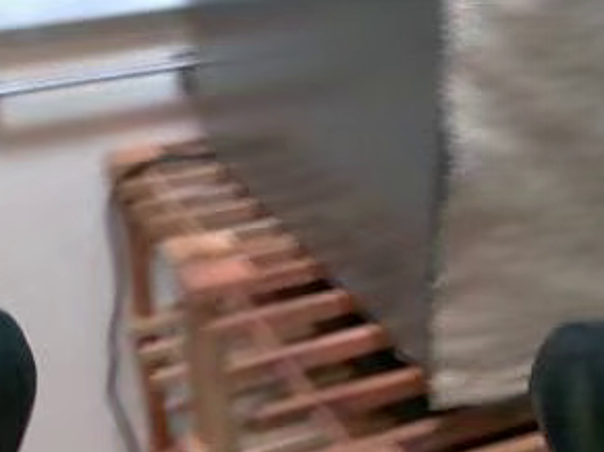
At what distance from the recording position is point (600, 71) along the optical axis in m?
0.36

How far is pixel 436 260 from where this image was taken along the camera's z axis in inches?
15.71

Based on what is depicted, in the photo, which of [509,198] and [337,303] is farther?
[337,303]

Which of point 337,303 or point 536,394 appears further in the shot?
point 337,303

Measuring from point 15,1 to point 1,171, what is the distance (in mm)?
158

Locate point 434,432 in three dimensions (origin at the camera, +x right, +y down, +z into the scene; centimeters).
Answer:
(6.6, 10.4, 42.8)

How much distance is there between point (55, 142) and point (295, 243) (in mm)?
293

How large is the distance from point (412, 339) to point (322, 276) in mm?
139

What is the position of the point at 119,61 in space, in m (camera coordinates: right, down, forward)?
(-0.168, -0.150, 0.764)

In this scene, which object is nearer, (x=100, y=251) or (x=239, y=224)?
(x=239, y=224)

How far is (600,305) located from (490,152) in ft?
0.37

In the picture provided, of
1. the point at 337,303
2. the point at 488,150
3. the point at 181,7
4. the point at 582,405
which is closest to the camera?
the point at 582,405

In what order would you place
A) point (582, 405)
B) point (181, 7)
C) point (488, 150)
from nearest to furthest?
point (582, 405) → point (488, 150) → point (181, 7)

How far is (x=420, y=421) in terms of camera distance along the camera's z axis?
0.43 metres

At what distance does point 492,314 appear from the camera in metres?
0.40

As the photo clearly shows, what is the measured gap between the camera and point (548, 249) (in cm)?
39.6

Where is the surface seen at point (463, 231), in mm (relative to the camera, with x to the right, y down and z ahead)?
(70, 3, 379)

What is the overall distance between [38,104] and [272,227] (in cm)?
26.9

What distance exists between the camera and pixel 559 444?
102 millimetres

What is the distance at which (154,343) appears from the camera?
2.858 feet

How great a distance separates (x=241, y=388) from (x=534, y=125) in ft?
1.08

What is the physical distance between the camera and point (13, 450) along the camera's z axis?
0.10m

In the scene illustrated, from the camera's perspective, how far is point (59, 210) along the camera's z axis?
800 millimetres
